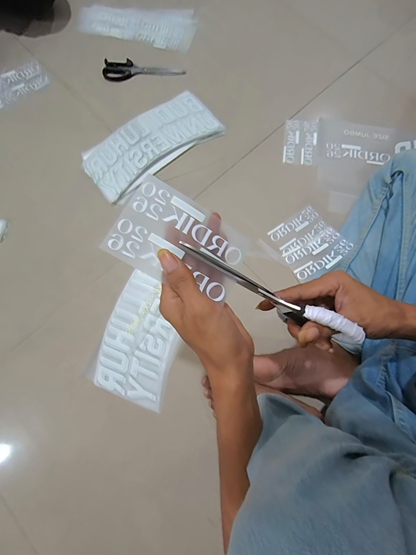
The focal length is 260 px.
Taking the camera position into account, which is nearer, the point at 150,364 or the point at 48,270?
the point at 150,364

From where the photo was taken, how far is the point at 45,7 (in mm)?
709

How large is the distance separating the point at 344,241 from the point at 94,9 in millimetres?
937

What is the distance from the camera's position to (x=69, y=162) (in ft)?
2.08

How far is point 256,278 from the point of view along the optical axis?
0.55 metres

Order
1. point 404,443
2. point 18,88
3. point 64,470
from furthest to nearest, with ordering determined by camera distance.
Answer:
1. point 18,88
2. point 64,470
3. point 404,443

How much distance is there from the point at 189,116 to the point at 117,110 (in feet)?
0.71

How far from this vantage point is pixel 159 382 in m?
0.48

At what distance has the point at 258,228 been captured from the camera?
56.0 cm

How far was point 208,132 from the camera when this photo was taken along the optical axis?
23.95 inches

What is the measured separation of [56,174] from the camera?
0.63m

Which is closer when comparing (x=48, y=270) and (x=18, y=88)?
(x=48, y=270)

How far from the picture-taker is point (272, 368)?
0.42 metres

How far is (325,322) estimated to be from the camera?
0.781 feet

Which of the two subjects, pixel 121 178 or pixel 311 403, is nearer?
pixel 311 403

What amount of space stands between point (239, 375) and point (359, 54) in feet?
3.11

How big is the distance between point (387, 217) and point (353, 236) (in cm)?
6.4

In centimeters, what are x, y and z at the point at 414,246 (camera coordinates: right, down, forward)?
(33.7, -5.1, 42.1)

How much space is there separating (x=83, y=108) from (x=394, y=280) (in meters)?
0.81

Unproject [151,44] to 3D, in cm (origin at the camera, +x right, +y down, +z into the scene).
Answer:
(-15.2, -62.8, 69.7)

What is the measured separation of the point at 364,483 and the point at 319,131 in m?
0.71

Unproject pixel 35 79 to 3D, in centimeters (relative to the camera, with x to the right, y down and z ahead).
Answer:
(-44.8, -51.3, 67.2)

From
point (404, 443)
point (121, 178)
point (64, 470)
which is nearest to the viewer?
point (404, 443)
